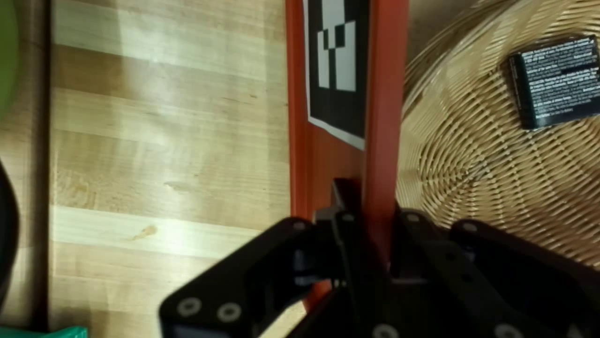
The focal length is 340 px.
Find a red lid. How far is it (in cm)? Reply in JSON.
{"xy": [382, 118], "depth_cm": 11.0}
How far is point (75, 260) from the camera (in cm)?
24.4
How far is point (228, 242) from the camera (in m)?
0.254
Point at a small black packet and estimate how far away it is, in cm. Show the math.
Location: (558, 80)
Endpoints: (551, 46), (567, 121)
Apparent size = √((567 - 551)² + (121 - 46)²) = 77 px
True size ≈ 4.6 cm
Depth = focal length · true size / apparent size = 340 · 4.6 / 77 = 20.3 cm
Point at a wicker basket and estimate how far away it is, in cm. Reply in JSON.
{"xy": [468, 174], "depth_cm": 23.1}
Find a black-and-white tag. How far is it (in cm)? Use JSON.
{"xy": [340, 42], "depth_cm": 13.7}
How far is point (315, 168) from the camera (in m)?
0.209
